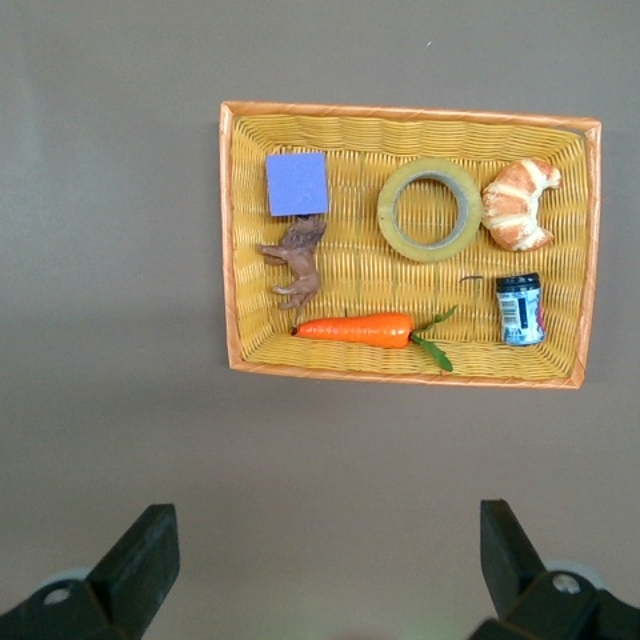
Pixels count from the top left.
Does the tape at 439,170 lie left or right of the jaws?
right
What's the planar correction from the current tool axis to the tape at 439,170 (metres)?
right: 0.093, up: 0.174
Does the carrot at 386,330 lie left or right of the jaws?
right
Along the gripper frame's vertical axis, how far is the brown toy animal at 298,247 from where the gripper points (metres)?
up: 0.094
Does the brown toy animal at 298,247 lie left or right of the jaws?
left
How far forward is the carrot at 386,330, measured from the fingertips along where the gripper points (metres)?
0.425
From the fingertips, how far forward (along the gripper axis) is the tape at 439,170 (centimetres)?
39.9
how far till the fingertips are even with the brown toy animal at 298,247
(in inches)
16.7
